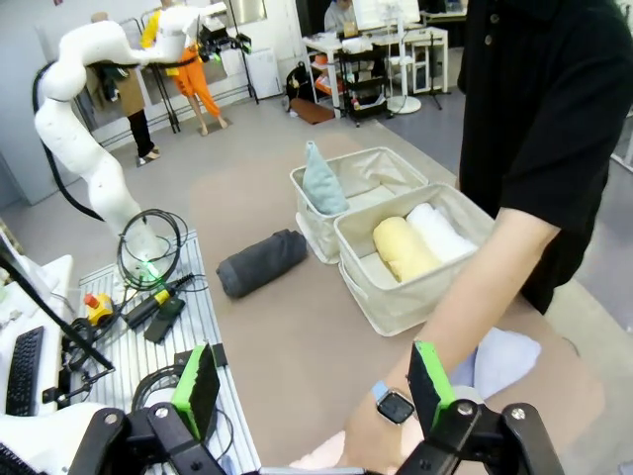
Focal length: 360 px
Grasp planning: width of the dark grey towel?

Approximately 8.5 cm

Find the distance between the yellow roll and the camera.

Approximately 70.4 cm

Could you tell me how long the dark grey towel is in the real world?

Approximately 21.1 cm

